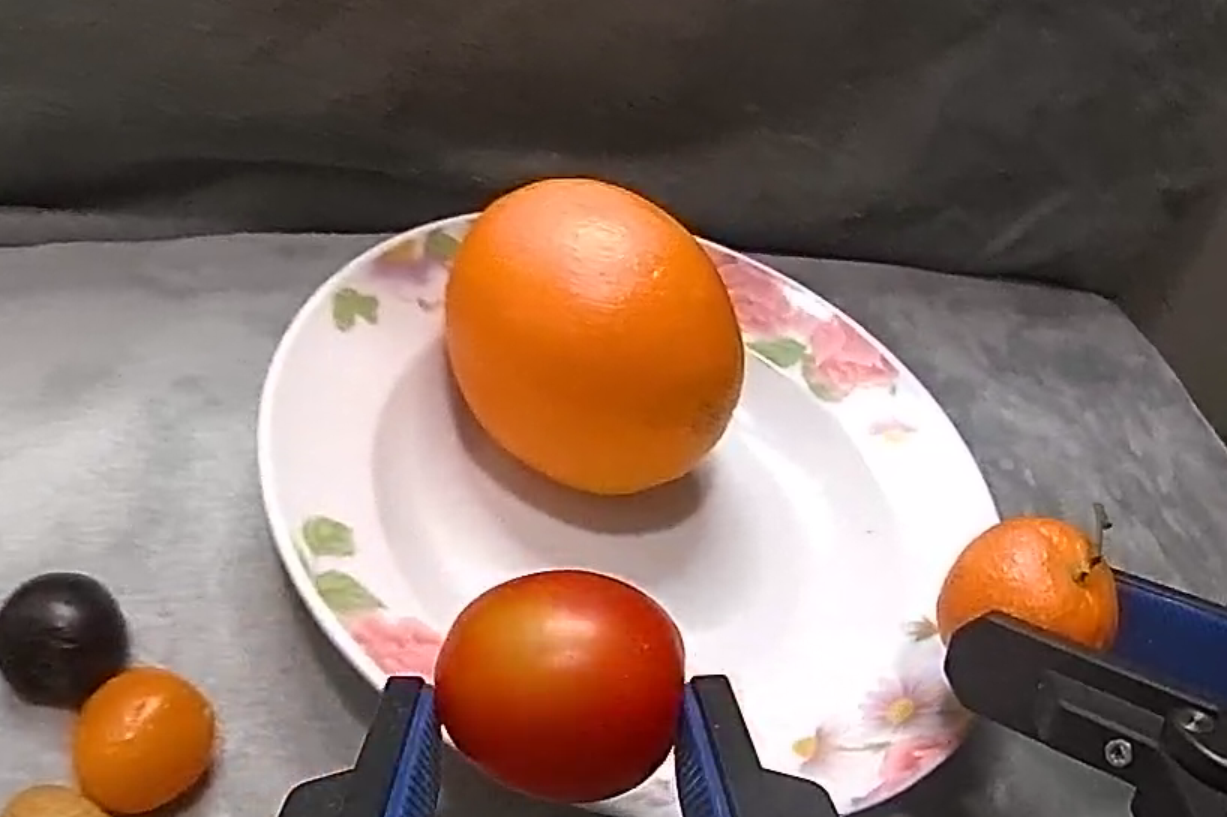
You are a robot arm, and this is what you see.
Using a heat-style depth colormap where near is light and far is dark, would the red tomato near <560, 684> or the large orange near <591, 338> be the darker patch? Answer the large orange near <591, 338> or the red tomato near <560, 684>. Format: JSON -> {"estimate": "the large orange"}
After releasing the large orange near <591, 338>, which way in the camera image should the wrist move to get to the small mandarin near <141, 739>, left or right? Format: JSON -> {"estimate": "left"}
Suppose the image is rotated 180 degrees. Which of the large orange near <591, 338> or the red tomato near <560, 684> would end up nearer the top edge? Format: JSON -> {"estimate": "the red tomato"}
Which would be the incorrect pick if the instruction was 'take the one on the left in this view', the small mandarin near <141, 739> or the large orange near <591, 338>? Format: JSON -> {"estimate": "the large orange"}
